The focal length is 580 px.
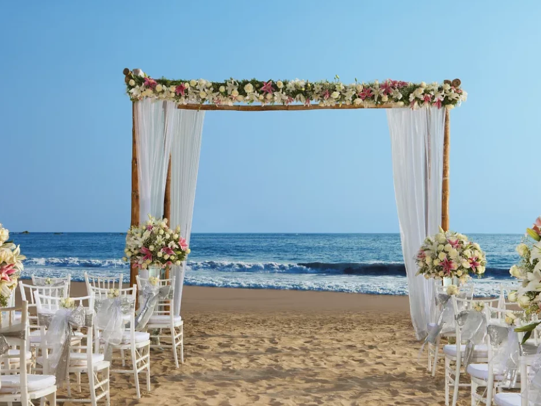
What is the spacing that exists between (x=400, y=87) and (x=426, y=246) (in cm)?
184

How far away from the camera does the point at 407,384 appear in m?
5.15

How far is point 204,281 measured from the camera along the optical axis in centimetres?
1932

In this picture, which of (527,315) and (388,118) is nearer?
(527,315)

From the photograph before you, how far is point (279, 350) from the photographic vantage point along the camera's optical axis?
6.64m

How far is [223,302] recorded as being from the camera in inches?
490

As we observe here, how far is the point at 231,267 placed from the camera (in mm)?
22403

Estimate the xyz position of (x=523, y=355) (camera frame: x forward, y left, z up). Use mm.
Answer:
(2790, -1209, -726)

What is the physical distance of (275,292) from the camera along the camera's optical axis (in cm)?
1430

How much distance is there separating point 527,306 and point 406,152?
4.80 meters

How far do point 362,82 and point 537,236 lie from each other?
4730mm

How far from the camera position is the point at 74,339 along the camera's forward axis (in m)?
4.68

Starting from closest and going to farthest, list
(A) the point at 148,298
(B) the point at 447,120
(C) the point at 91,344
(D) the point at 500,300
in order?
(C) the point at 91,344, (D) the point at 500,300, (A) the point at 148,298, (B) the point at 447,120

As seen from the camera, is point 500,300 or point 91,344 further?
point 500,300

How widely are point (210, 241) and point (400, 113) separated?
2076 centimetres

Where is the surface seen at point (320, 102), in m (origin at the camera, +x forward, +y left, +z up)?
(6.60, -0.57, 1.14)

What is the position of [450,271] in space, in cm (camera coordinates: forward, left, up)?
(597, -185, -70)

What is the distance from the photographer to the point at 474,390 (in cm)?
381

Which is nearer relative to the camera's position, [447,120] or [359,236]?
[447,120]

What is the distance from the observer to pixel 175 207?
6.96 metres

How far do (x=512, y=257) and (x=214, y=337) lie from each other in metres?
17.2

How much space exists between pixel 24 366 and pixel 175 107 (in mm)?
4278

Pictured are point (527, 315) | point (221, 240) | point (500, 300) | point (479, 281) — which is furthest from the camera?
point (221, 240)
